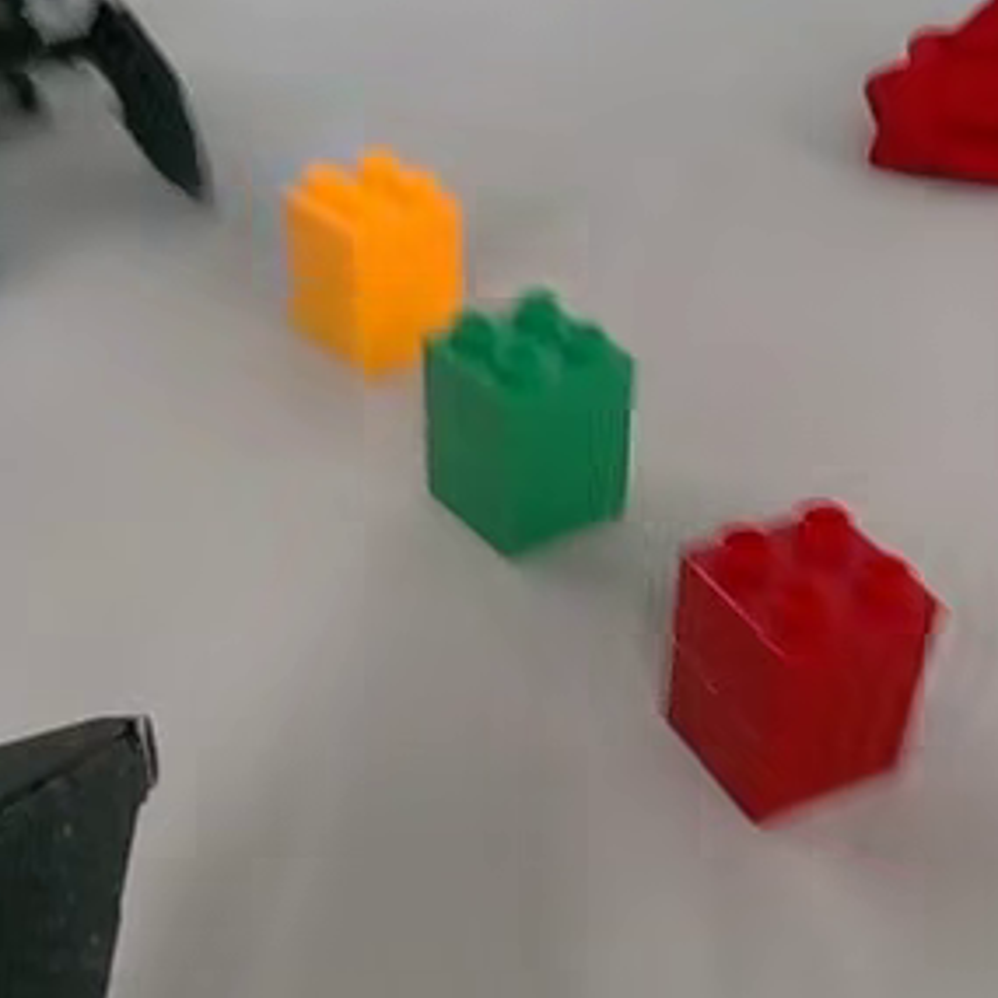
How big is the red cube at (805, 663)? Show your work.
True span ≈ 4.6 cm
Opposite edges: (748, 524), (855, 782)
Apparent span = √((855 - 748)² + (782 - 524)²) = 279 px
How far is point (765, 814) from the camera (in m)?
0.225
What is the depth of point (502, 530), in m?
0.279
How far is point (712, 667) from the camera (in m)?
0.223
